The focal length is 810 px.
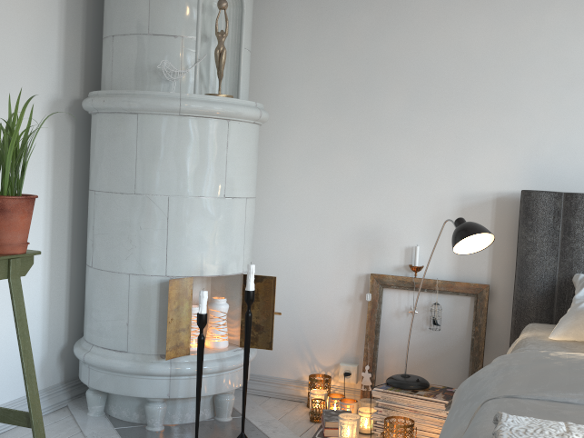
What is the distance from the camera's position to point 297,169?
3.75 meters

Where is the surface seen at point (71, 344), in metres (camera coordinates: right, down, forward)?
(-0.98, 0.56, 3.62)

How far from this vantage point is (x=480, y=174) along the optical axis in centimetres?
345

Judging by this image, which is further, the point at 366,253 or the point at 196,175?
the point at 366,253

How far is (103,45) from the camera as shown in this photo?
3.36 meters

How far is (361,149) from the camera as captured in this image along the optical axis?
143 inches

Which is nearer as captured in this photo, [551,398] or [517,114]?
[551,398]

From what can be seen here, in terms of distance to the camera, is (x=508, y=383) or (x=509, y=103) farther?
(x=509, y=103)

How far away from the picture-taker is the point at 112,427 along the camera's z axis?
3246 millimetres

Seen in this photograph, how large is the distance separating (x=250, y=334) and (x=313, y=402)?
57 cm

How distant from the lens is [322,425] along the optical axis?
3215 mm

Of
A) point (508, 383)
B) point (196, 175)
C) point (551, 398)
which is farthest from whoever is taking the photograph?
point (196, 175)

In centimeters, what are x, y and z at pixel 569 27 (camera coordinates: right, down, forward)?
(115, -79, 330)

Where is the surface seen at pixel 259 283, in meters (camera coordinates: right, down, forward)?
(-0.14, 0.27, 3.38)

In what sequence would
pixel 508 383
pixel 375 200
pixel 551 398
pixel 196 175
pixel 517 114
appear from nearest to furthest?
pixel 551 398 < pixel 508 383 < pixel 196 175 < pixel 517 114 < pixel 375 200

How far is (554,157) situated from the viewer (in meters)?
3.34

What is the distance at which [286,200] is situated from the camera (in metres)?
3.77

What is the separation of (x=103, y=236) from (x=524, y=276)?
1.71 metres

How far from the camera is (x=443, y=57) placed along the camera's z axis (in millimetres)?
3489

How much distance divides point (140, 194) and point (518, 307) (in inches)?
62.4

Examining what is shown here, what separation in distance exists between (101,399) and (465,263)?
1650mm

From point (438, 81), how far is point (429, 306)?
991 millimetres

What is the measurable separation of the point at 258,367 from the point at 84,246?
39.0 inches
